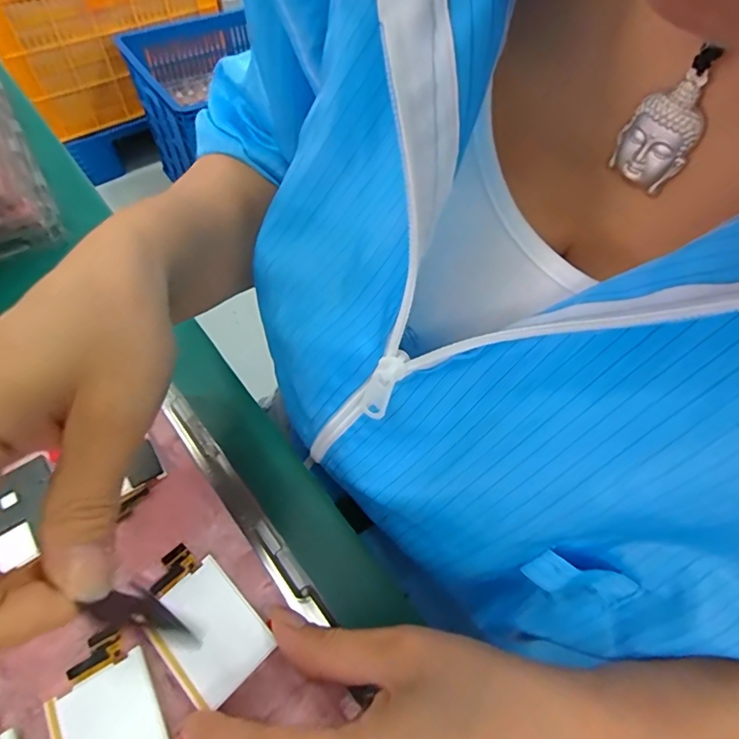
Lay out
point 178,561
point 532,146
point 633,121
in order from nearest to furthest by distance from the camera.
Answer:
1. point 633,121
2. point 532,146
3. point 178,561

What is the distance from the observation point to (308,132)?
0.187 metres

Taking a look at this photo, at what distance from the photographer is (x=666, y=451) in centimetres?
18.2

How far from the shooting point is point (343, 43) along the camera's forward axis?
0.545 feet

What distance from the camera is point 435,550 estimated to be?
0.212 meters

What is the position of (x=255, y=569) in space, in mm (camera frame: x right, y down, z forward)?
(-49, 86, 208)

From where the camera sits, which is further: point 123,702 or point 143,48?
point 143,48

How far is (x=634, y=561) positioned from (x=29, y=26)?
162.0 centimetres

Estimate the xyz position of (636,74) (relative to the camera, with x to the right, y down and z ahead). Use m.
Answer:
(0.080, -0.088, 0.145)

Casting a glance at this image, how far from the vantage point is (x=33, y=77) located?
48.25 inches

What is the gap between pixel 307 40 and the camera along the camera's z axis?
0.199m

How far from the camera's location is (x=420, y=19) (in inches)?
4.72

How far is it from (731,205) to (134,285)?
18.8cm

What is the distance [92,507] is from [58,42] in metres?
1.554

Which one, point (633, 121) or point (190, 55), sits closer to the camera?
point (633, 121)

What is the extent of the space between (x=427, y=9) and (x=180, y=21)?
160.8 centimetres

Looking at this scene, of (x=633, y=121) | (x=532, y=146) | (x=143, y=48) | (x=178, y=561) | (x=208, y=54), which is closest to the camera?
(x=633, y=121)

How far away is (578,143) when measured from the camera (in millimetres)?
166

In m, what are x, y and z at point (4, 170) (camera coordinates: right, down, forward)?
(-0.247, -0.135, 0.328)

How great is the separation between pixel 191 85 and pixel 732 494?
5.382ft

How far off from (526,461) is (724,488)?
6.9cm

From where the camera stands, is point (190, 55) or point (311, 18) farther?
point (190, 55)

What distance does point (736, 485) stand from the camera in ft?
0.533
